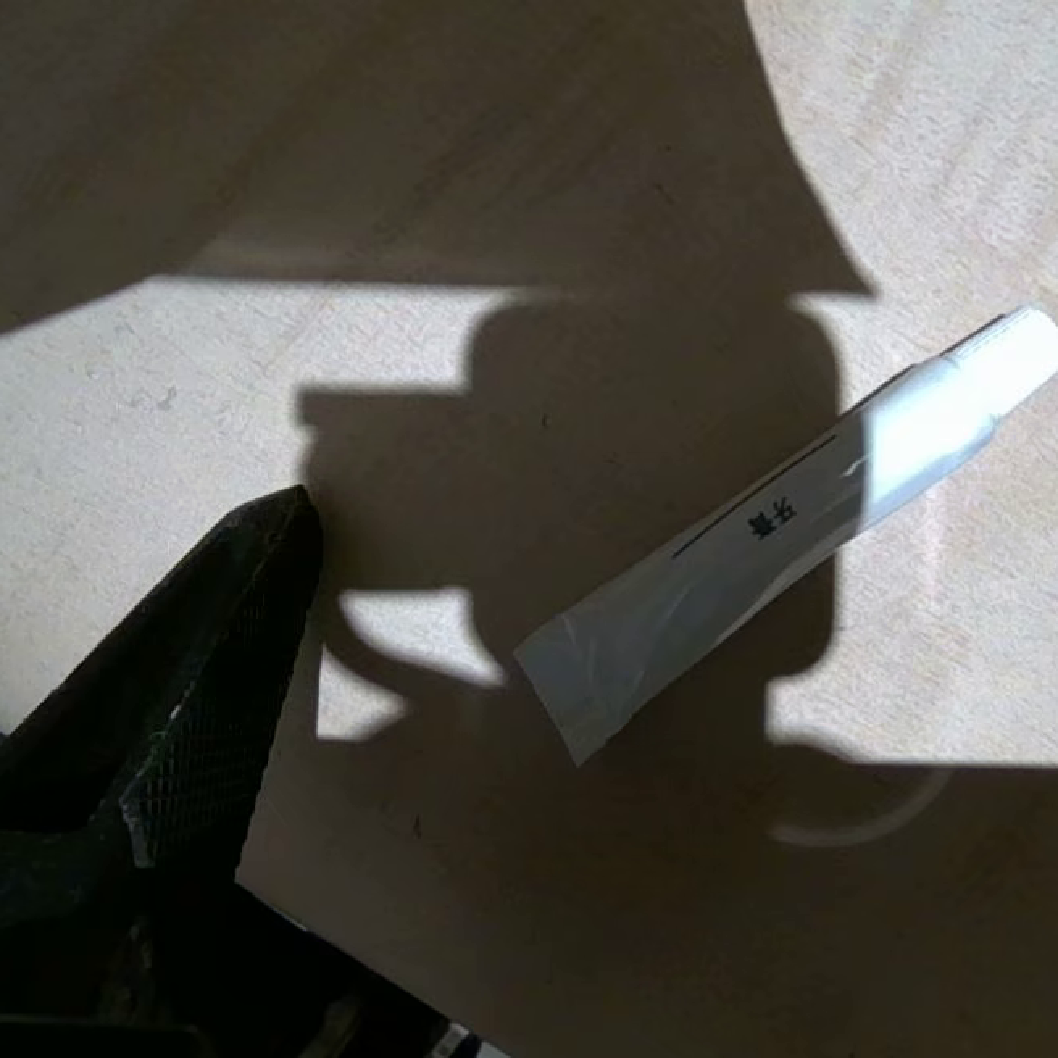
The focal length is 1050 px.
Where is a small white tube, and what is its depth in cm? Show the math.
Pixel: (791, 526)
Endpoints: (544, 708), (1045, 315)
Span in the image = √((1045 − 544)² + (708 − 315)²) = 637 px
Actual span ≈ 7.4 cm
Distance from the camera = focal length × actual span / span in the image = 1050 × 7.4 / 637 = 12.2 cm
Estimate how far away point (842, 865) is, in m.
0.14
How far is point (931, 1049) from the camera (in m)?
0.14
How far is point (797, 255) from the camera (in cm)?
12.6
